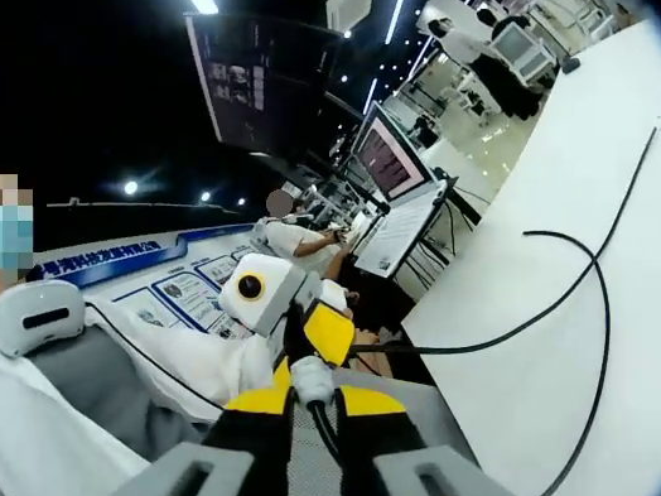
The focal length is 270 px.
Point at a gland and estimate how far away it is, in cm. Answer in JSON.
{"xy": [309, 376], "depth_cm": 11.8}
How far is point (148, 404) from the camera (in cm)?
23.1
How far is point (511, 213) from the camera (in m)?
0.46
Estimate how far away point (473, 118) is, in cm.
347.3
